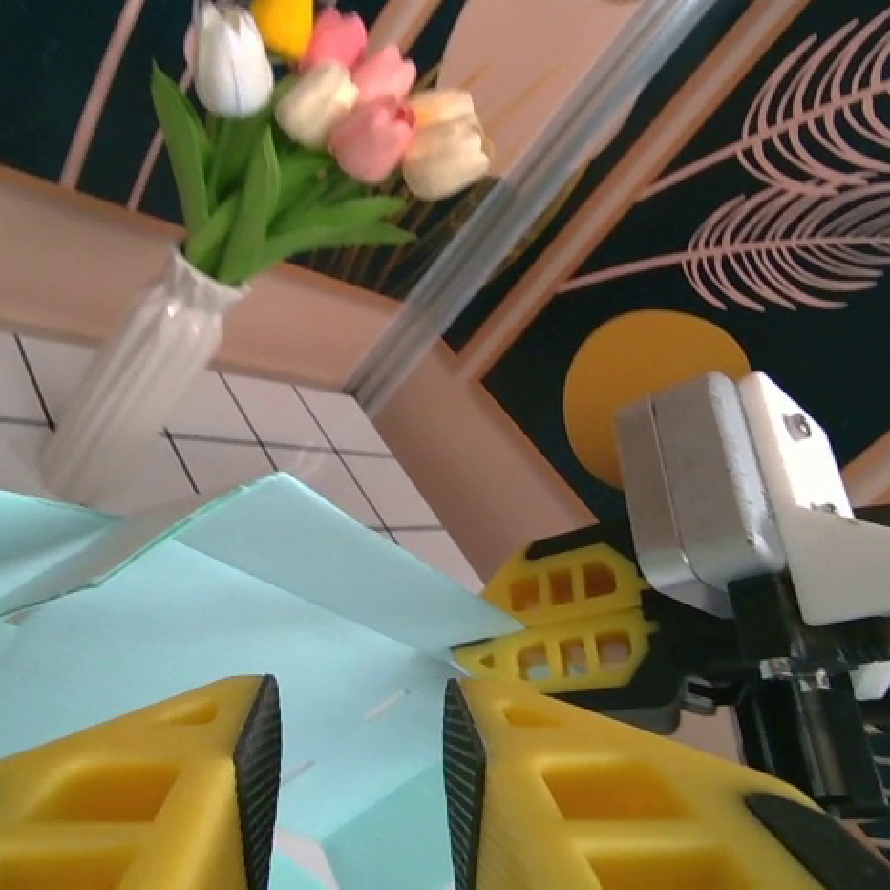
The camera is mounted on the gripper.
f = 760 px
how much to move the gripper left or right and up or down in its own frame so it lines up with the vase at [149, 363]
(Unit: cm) You'd move 11.9 centimeters to the left and 8.3 centimeters down.
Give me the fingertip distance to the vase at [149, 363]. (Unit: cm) I'd put it at 36.6 centimeters.
